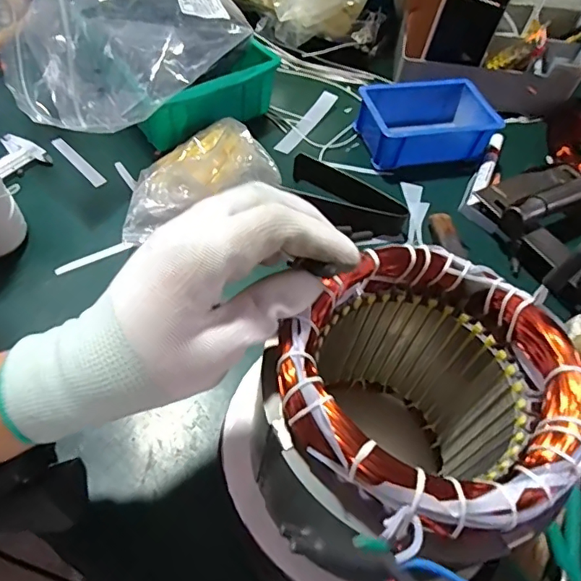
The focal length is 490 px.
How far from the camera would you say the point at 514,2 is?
0.658 m

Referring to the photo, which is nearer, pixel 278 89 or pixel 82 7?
pixel 82 7

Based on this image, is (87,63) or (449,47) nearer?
(87,63)

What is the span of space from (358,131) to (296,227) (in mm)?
452

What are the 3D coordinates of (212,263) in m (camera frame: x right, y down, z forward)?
(-0.034, -0.012, 0.207)

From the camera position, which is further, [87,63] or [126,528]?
[87,63]

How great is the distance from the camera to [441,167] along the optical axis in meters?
0.599

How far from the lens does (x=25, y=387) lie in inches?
8.88

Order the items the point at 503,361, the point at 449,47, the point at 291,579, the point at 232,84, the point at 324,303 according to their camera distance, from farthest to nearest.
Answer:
the point at 449,47 → the point at 232,84 → the point at 291,579 → the point at 503,361 → the point at 324,303

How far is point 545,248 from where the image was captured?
1.661 feet

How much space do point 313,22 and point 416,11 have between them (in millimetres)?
131

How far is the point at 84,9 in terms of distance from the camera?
0.568 m

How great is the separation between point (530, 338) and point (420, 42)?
1.613 feet

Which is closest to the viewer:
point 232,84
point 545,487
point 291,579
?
point 545,487

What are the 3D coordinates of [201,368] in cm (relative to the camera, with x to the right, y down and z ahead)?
(-4.1, 3.5, 22.2)

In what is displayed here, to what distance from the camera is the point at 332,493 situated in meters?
0.231

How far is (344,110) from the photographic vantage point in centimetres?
65.6

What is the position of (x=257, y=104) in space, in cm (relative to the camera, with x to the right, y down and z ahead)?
(-4.3, -23.5, 60.9)

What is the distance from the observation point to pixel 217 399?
402 millimetres

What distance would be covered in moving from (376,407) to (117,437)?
0.660 ft

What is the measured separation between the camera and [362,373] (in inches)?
14.77

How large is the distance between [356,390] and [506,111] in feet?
1.582

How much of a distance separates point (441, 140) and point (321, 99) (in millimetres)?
168
